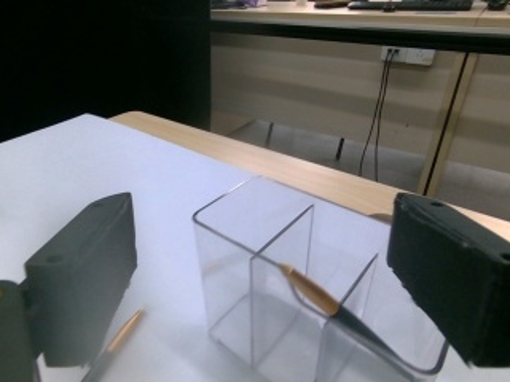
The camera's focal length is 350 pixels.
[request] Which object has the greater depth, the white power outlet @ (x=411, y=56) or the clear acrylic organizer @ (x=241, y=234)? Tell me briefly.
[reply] The white power outlet is deeper.
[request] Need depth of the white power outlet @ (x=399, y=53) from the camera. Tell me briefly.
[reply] 48.2 inches from the camera.
